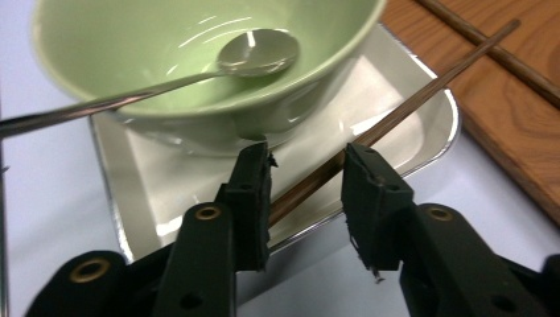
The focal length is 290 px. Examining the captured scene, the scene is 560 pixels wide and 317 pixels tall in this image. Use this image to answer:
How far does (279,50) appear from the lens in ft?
0.475

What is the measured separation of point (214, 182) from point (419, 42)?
0.133m

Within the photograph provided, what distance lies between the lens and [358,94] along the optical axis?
0.148 meters

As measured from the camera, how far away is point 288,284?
4.50 inches

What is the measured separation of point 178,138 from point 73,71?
0.042m

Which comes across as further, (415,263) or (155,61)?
(155,61)

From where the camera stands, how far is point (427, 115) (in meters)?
0.135

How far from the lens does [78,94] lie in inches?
3.09

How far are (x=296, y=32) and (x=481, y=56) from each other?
9.5 cm

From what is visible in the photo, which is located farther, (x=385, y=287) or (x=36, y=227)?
(x=36, y=227)

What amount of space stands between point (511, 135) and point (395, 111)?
6.1cm

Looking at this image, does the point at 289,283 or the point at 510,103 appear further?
the point at 510,103

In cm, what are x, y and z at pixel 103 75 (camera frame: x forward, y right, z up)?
(11.2, -6.9, 3.3)

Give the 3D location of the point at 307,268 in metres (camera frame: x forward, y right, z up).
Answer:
(0.116, 0.011, -0.045)

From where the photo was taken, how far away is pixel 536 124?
13.0cm

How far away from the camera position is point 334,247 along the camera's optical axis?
118mm

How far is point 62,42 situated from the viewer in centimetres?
9.9
